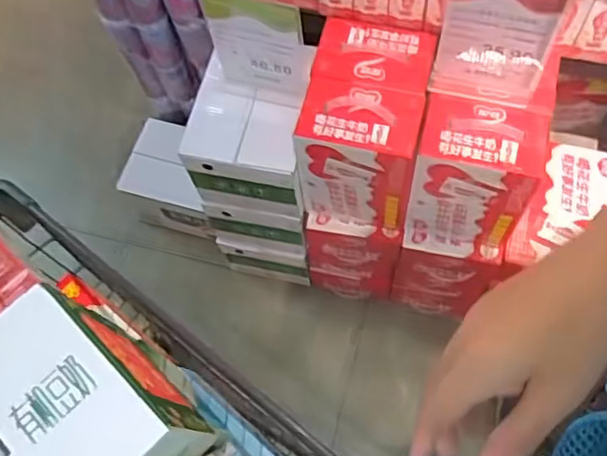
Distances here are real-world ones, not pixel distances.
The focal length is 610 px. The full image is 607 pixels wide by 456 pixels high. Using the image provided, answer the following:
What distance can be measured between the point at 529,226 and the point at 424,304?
34.4 cm

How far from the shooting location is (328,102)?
3.035ft

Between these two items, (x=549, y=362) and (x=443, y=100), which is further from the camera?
(x=443, y=100)

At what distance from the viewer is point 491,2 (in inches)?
30.38

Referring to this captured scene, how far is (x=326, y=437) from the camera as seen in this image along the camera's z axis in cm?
132.3

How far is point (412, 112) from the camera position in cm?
92.7

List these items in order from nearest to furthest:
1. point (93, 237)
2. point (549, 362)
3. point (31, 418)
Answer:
point (549, 362) < point (31, 418) < point (93, 237)

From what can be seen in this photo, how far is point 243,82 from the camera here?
3.415 ft

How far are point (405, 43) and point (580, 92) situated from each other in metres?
0.533

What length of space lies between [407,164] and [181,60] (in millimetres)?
591

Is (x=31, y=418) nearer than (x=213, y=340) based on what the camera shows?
Yes

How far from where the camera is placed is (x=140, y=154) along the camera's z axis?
4.670 ft

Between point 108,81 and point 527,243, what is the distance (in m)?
1.250

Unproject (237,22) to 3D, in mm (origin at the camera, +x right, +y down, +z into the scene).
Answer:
(-96, -303, 918)

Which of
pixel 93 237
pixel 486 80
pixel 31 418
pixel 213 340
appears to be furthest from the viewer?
pixel 93 237

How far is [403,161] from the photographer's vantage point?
2.978 ft

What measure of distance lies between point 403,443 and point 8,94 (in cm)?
135.7

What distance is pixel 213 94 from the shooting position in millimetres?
1067

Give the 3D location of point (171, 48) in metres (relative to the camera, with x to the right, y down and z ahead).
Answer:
(-0.262, -0.356, 1.241)

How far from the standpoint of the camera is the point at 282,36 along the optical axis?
0.915 meters

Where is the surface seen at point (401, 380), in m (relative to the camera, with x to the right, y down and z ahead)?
(0.221, 0.344, 1.366)

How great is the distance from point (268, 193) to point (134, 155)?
0.495m

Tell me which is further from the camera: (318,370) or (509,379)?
(318,370)
